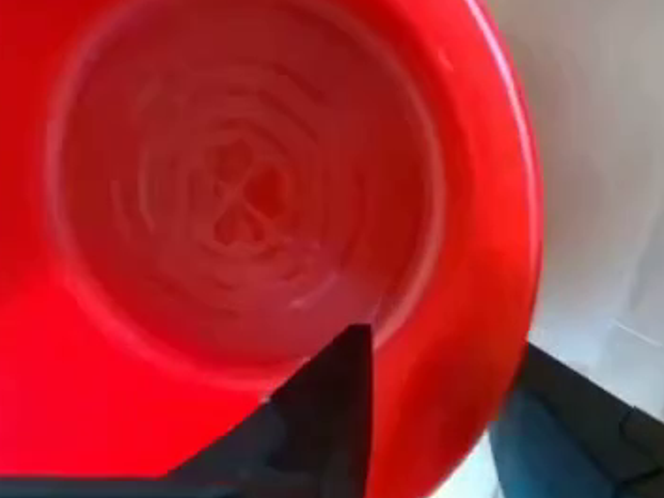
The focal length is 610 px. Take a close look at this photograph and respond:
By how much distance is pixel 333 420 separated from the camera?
0.229ft

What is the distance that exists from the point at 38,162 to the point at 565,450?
0.386ft

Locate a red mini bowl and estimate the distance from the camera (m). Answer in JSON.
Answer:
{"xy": [153, 192], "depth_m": 0.137}

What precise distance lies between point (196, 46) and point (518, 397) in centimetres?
9.2

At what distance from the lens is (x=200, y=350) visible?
139 millimetres

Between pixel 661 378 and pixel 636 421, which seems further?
pixel 661 378

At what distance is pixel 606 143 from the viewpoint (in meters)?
0.120

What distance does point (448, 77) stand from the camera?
0.328 feet

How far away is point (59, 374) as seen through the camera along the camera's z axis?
12.8 centimetres

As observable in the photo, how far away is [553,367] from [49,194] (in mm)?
109

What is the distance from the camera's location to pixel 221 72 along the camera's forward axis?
0.417ft

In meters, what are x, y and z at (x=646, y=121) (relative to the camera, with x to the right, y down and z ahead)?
(0.063, -0.026, 0.117)

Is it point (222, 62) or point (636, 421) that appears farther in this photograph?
point (222, 62)

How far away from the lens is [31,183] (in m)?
0.133

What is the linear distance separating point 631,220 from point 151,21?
0.106 m

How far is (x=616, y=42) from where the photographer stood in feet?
0.378

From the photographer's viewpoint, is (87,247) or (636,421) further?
(87,247)

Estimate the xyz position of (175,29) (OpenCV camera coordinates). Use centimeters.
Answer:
(-3.1, -4.4, 12.6)
